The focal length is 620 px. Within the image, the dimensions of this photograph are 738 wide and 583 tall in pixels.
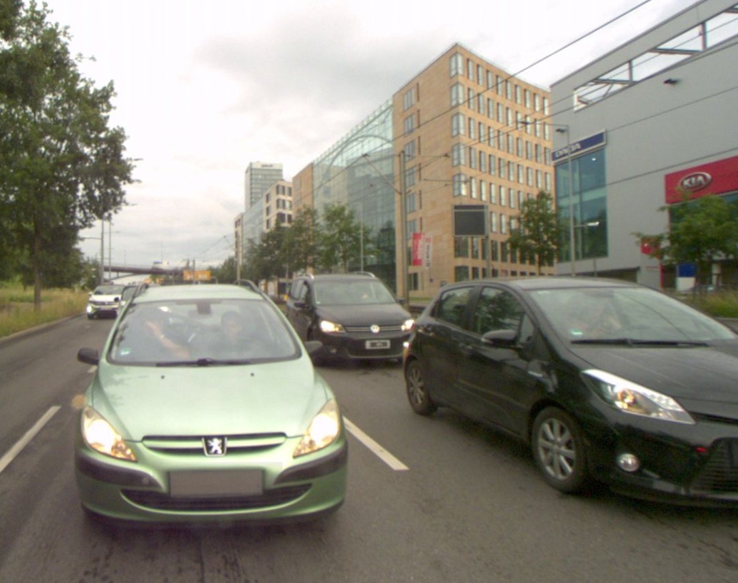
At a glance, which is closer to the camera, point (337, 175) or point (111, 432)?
point (111, 432)

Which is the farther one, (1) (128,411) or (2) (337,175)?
(2) (337,175)

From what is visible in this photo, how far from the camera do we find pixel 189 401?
3806 millimetres

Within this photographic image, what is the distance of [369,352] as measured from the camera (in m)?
10.4

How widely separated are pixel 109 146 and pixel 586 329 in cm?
2391

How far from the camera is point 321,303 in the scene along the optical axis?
12.6m

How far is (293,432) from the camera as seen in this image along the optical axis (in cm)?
367

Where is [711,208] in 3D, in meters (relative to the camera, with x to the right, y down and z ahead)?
(14.57, -3.84, 34.64)

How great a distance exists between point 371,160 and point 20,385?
71.4 ft

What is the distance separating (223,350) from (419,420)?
264cm

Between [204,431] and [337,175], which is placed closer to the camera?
[204,431]

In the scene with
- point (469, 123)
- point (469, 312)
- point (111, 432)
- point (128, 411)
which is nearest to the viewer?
point (111, 432)

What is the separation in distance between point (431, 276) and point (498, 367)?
213ft

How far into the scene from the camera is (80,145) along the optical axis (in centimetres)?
2534

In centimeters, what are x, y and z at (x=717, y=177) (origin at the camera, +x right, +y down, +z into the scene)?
(2015, -712, 4705)

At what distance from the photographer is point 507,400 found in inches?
213

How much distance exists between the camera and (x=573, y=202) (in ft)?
141

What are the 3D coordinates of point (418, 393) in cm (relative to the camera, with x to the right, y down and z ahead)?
(43, 111, 723)

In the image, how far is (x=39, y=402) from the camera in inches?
307

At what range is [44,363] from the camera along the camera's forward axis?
11568 millimetres

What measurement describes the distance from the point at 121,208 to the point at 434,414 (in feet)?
74.7

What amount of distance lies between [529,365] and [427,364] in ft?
4.98

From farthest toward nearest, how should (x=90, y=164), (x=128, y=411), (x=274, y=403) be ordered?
(x=90, y=164), (x=274, y=403), (x=128, y=411)
